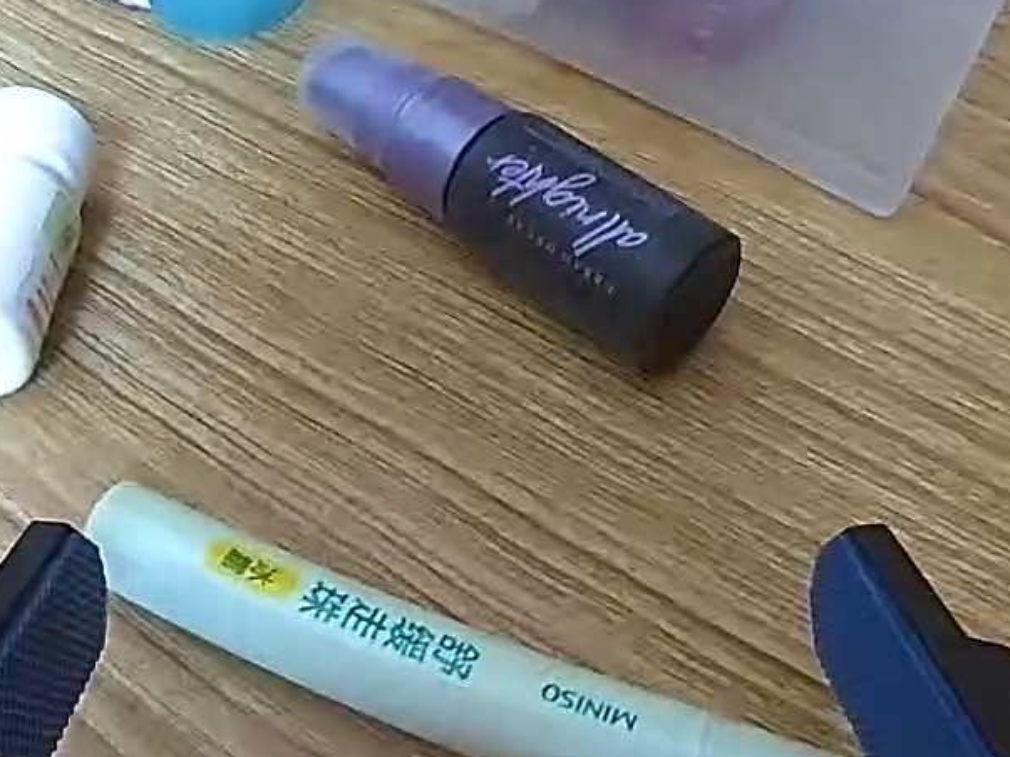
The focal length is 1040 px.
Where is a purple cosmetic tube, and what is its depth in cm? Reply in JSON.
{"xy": [598, 245], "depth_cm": 15.4}
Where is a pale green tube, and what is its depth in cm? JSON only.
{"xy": [635, 752], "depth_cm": 11.2}
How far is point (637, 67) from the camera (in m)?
0.205
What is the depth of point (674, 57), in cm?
19.7
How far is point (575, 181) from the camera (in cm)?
15.8
